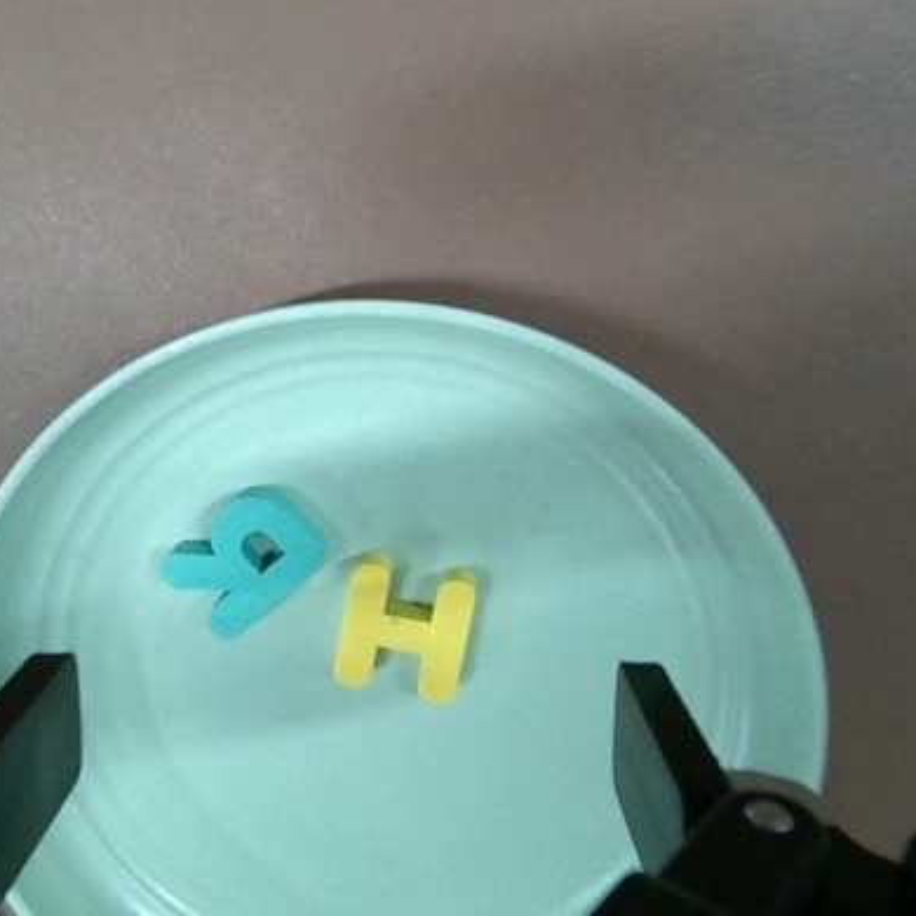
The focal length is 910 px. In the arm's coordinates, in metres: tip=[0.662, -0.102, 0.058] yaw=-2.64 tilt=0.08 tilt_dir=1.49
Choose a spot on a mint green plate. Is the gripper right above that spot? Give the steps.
Mint green plate: at (442, 435)
Going straight down, the gripper lands at: (371, 596)
Gap right in the image ~ 0.017 m
Gap up in the image ~ 0.037 m
Image right, in the arm's axes = (cos(yaw), sin(yaw)) = (cos(-2.64), sin(-2.64)) = (-0.877, -0.481)
Image up, in the arm's axes = (-sin(yaw), cos(yaw)) = (0.481, -0.877)
Move = gap right * image right + gap up * image up = 0.017 * (-0.877, -0.481) + 0.037 * (0.481, -0.877) = (0.003, -0.041) m
New position = tip + move = (0.662, -0.102) + (0.003, -0.041) = (0.665, -0.143) m
Distance to move = sqrt(0.003**2 + (-0.041)**2) = 0.041 m
Lined up (within 0.02 m)? 0.041 >= 0.02, so no
